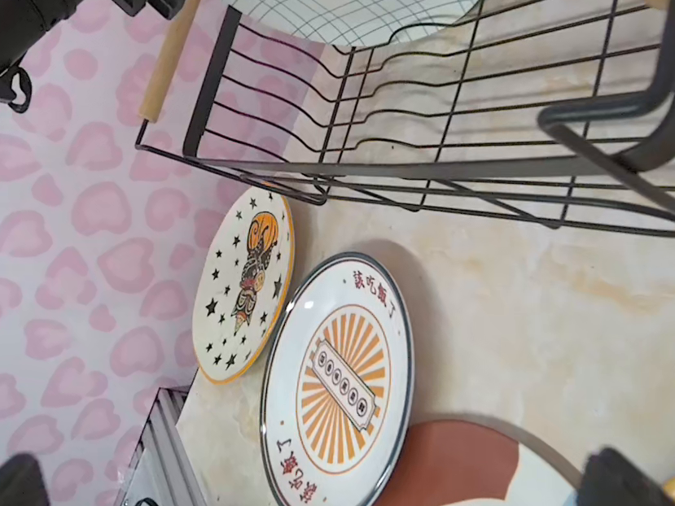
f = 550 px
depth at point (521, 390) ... 13.7 inches
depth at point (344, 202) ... 21.4 inches
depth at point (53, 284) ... 26.7 inches
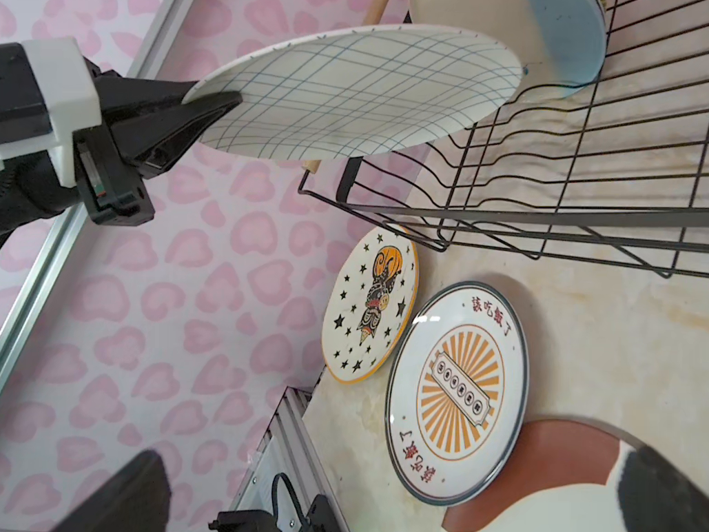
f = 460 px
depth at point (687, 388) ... 12.0 inches
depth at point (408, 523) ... 19.1 inches
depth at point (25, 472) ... 28.3 inches
